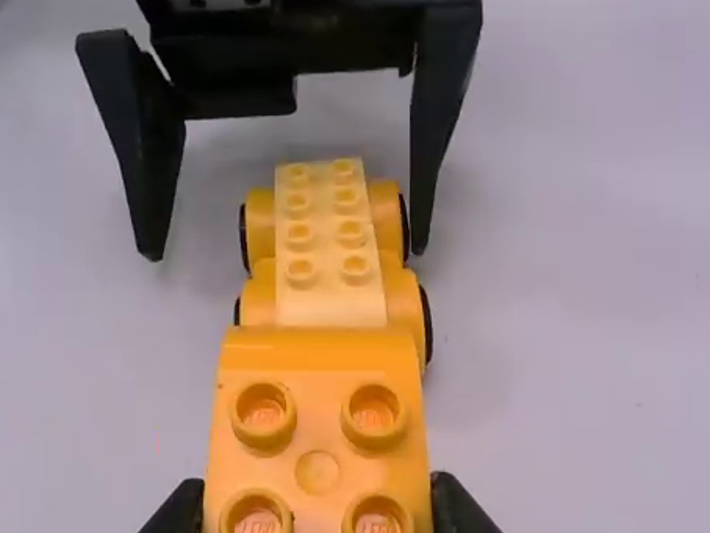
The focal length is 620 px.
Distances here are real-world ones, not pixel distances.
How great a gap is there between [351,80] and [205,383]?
0.21 metres

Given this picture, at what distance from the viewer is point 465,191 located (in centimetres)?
27.4

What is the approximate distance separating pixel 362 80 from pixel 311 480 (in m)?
0.29

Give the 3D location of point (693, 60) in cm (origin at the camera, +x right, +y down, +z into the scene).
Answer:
(18.5, -11.3, 35.0)

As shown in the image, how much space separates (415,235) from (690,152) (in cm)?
15.5

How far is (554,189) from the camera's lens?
0.895ft

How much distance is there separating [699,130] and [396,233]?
0.601ft

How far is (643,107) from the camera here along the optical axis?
1.046ft

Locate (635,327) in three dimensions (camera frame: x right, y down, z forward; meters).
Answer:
(0.097, 0.021, 0.218)

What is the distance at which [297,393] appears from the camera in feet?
0.30

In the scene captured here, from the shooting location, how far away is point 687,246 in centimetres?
24.7

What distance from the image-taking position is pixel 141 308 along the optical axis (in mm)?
228

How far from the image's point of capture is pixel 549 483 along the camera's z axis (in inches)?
7.00

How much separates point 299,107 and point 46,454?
0.21 m

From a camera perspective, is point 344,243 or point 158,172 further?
point 158,172

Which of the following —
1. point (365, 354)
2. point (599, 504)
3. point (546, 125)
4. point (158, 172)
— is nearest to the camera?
point (365, 354)

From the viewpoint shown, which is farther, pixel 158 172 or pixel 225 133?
pixel 225 133

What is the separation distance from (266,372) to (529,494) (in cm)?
11.4

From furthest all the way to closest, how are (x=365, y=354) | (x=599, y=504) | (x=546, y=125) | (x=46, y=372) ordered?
(x=546, y=125), (x=46, y=372), (x=599, y=504), (x=365, y=354)

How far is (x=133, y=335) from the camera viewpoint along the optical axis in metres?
0.22

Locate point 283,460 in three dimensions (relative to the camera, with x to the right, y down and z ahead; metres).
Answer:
(-0.010, 0.028, 0.086)

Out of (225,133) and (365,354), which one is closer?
(365,354)

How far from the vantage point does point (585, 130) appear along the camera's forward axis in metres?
0.30
